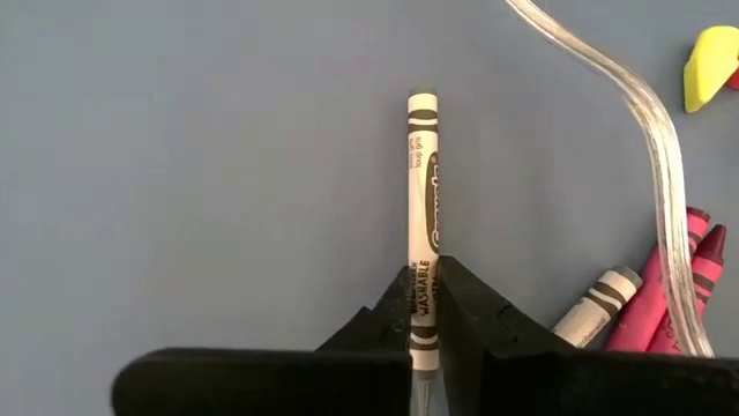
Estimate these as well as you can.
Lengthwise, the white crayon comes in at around 0.08m.
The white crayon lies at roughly 0.10m from the camera.
